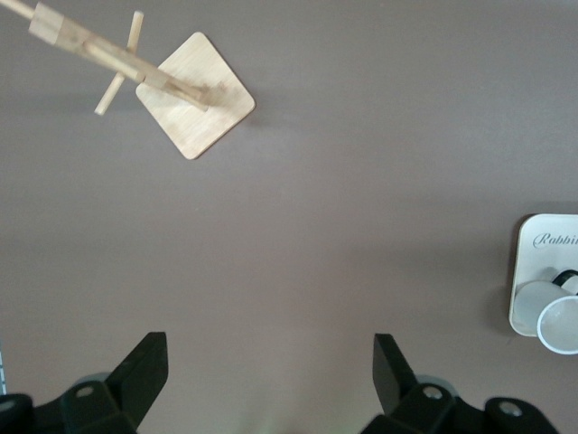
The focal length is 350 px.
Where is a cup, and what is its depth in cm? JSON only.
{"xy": [545, 306], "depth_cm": 53.8}
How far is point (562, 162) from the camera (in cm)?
57.9
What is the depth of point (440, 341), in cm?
64.7
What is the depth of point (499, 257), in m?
0.613
